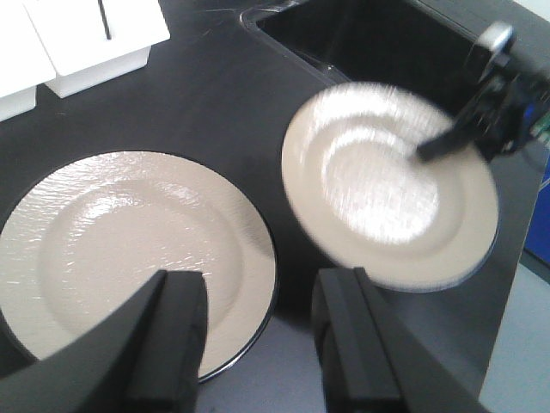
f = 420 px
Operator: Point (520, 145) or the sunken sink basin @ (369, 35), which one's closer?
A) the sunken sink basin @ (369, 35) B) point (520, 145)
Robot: B
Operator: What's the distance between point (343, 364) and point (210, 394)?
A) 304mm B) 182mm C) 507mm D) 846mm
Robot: A
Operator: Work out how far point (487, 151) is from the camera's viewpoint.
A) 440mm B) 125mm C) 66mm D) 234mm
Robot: A
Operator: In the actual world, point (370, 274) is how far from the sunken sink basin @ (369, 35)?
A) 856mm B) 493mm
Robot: A
